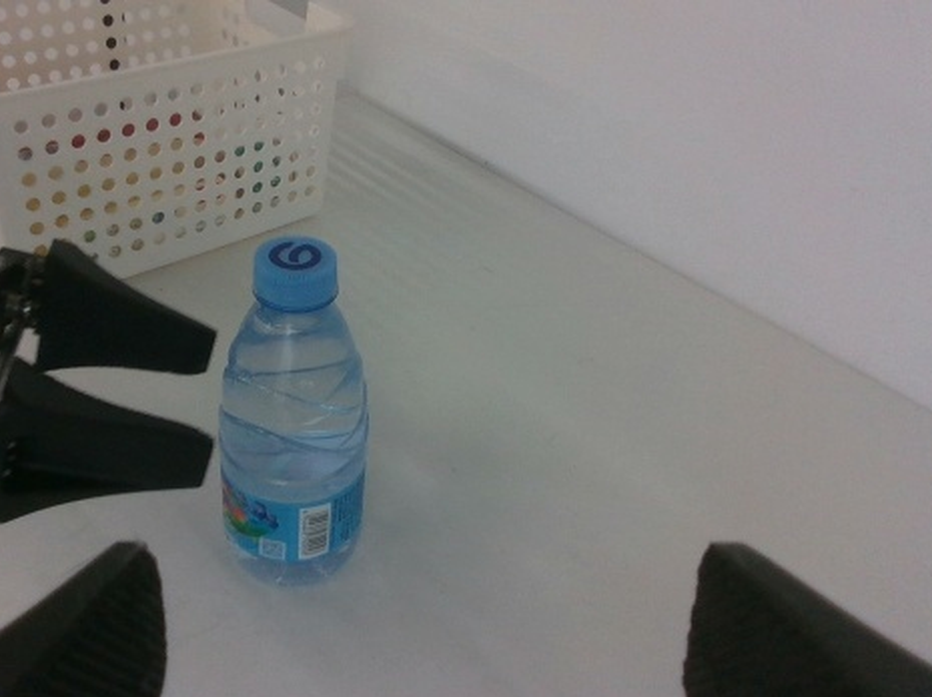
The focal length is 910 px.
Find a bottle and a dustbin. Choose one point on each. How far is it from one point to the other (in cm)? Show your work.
Bottle: at (295, 419), depth ~ 35.1 cm
Dustbin: at (125, 121), depth ~ 52.3 cm
Difference in the image plane ~ 19.7 cm
Depth difference = 52.3 - 35.1 = 17.2 cm
Straight-line distance = sqrt(difference in the image plane**2 + depth difference**2) = sqrt(19.7**2 + 17.2**2) = 26.2 cm
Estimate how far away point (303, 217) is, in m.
0.682
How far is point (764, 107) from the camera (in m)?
0.583
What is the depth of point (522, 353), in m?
0.570
